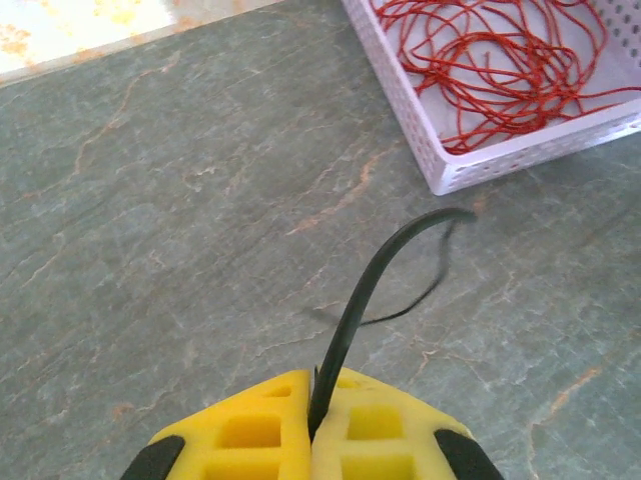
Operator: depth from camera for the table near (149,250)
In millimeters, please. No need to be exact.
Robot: 397 millimeters
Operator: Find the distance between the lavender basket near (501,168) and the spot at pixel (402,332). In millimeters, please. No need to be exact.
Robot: 173 millimeters
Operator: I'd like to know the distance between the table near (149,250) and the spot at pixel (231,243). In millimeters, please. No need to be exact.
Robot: 86 millimeters
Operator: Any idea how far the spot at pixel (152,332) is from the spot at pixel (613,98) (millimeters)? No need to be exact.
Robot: 505 millimeters
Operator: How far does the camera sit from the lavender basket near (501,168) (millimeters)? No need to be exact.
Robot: 355 millimeters
